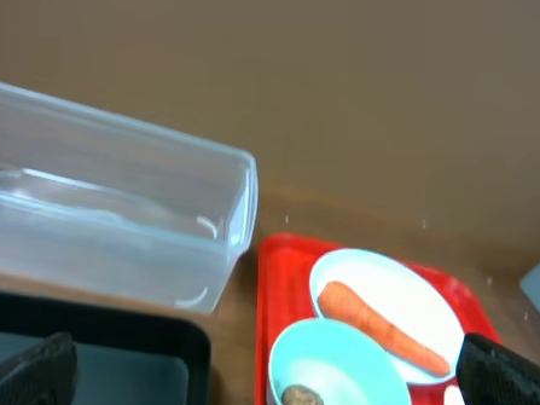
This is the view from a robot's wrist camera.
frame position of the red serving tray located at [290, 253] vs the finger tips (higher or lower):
higher
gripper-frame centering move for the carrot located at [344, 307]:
right 7.3 centimetres, down 18.3 centimetres
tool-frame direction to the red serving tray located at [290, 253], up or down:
down
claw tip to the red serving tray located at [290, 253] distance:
39.7 centimetres
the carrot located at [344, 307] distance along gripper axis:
23.9 centimetres
